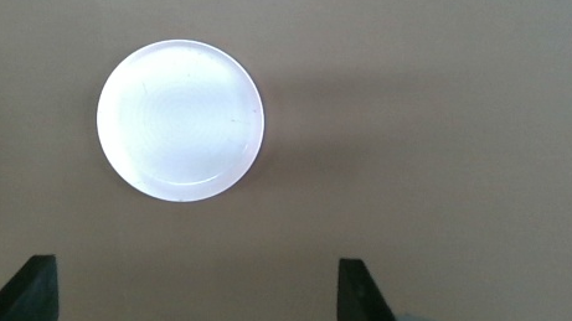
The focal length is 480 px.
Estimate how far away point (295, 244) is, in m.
0.578
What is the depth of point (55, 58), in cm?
53.8
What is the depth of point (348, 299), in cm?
13.7
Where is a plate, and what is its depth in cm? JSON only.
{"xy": [179, 114], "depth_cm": 54.7}
